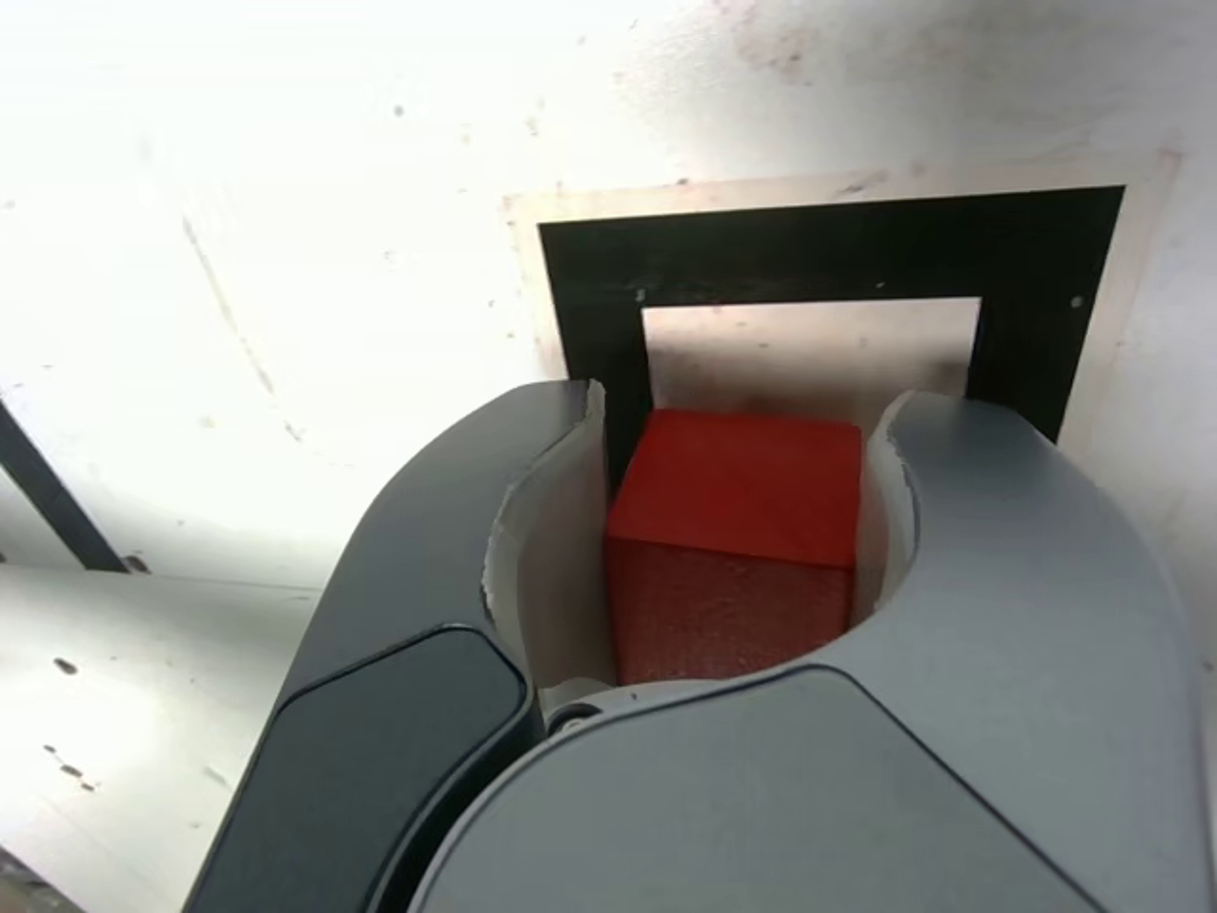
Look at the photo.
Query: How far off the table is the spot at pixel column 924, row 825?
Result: 4.1 inches
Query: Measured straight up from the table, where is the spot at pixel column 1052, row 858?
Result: 4.1 inches
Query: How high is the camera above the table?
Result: 5.2 inches
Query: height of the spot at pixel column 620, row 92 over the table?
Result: 0.0 inches
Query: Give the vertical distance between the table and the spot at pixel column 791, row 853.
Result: 4.2 inches
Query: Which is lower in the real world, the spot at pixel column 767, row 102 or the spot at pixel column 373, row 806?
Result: The spot at pixel column 767, row 102
